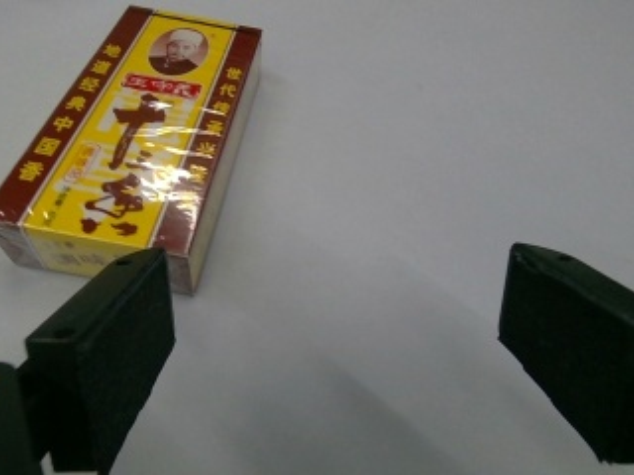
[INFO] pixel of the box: x=127, y=149
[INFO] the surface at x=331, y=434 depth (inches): 4.9
